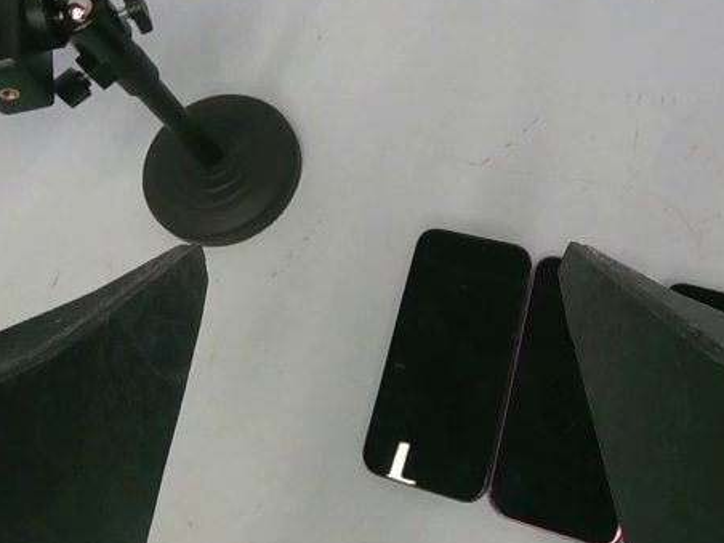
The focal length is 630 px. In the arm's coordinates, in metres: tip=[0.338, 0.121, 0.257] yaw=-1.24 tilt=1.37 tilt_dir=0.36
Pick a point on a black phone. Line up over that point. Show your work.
Black phone: at (431, 439)
Spot straight below the gripper: (448, 403)
Gap right in the picture ≈ -0.011 m
Gap up in the picture ≈ -0.019 m
Picture right, in the arm's axes = (cos(yaw), sin(yaw)) = (cos(-1.24), sin(-1.24)) = (0.325, -0.946)
Picture up, in the arm's axes = (-sin(yaw), cos(yaw)) = (0.946, 0.325)
Move = gap right × picture right + gap up × picture up = -0.011 × (0.325, -0.946) + (-0.019) × (0.946, 0.325) = (-0.022, 0.004) m
Target = tip + move = (0.338, 0.121) + (-0.022, 0.004) = (0.316, 0.125) m
Distance to move = √((-0.022)² + 0.004²) = 0.022 m
Lined up before moving (within 0.02 m)? 0.022 ≥ 0.02, so no
